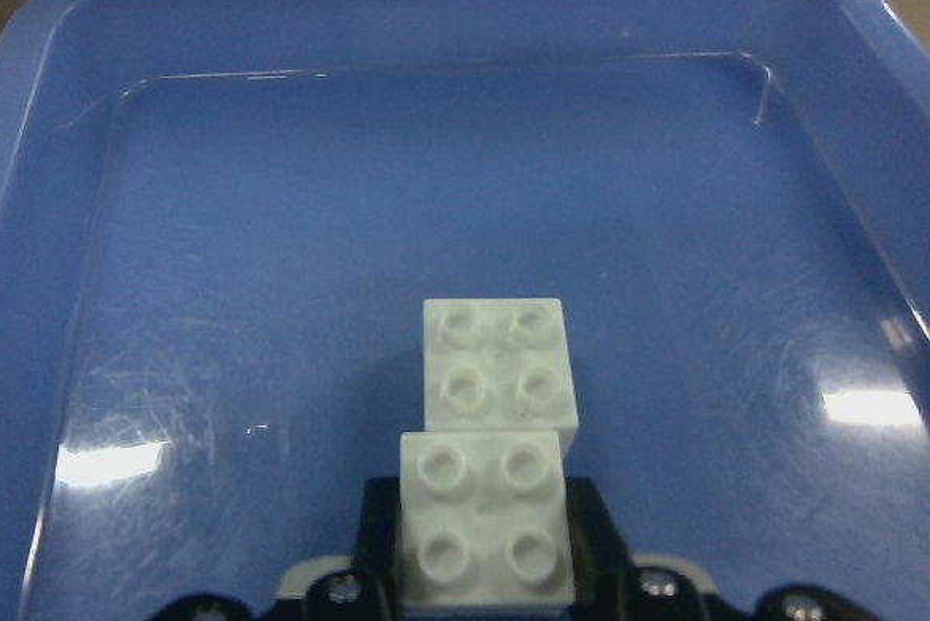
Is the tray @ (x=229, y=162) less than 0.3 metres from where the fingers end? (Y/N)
Y.
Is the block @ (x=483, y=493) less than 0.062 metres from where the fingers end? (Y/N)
Y.
